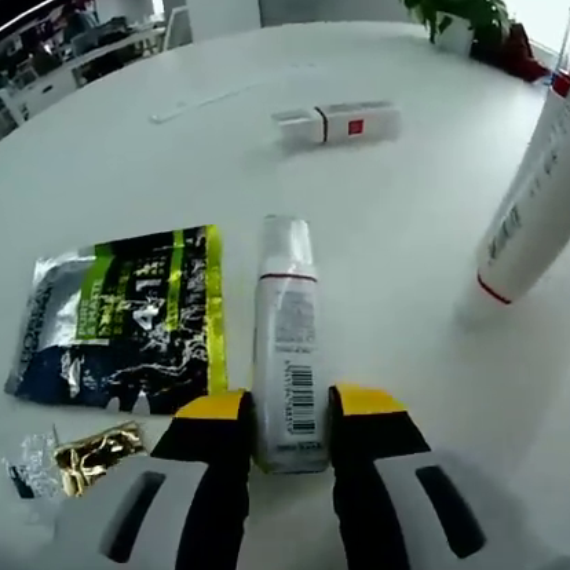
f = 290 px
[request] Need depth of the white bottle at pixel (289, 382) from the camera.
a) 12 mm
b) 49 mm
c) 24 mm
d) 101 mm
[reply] d) 101 mm
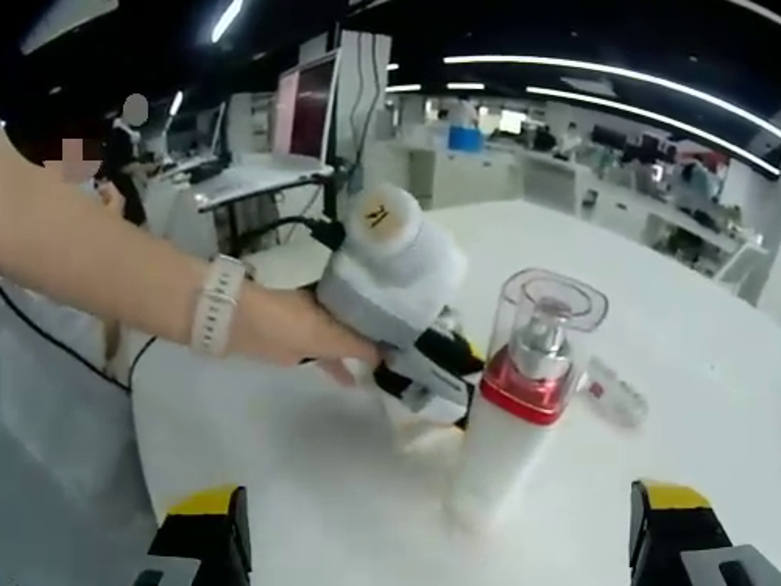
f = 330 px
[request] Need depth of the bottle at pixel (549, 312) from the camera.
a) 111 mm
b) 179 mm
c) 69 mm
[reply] a) 111 mm
